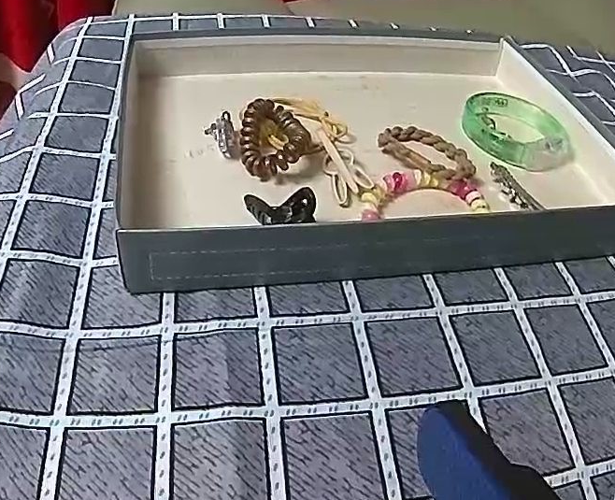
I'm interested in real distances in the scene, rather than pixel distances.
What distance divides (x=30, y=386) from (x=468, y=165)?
0.254 meters

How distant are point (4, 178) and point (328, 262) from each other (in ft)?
0.593

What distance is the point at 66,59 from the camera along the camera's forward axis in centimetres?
39.1

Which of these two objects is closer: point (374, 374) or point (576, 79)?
point (374, 374)

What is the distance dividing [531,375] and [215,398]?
0.132 m

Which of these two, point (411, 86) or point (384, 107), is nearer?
point (384, 107)

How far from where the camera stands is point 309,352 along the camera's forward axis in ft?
0.744

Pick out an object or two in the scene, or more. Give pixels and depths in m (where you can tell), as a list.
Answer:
- braided brown bracelet [427,150]
- grey tray [392,241]: 0.247 m
- green bangle [517,128]
- silver clip [514,185]: 0.321 m
- brown coil hair tie [273,137]

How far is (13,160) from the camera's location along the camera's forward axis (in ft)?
0.963

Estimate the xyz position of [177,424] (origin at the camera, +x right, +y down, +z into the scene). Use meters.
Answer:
(-0.045, 0.063, 0.196)

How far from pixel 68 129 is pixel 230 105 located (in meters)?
0.104

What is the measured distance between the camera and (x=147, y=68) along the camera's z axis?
37.7 centimetres

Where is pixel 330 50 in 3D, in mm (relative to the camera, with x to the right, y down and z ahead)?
(21, -143, 403)

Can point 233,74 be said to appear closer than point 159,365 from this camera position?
No

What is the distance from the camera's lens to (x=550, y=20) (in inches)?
34.19

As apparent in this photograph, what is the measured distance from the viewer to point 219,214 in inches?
10.97

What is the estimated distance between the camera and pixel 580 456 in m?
0.201

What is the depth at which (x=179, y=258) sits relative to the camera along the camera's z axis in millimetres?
228
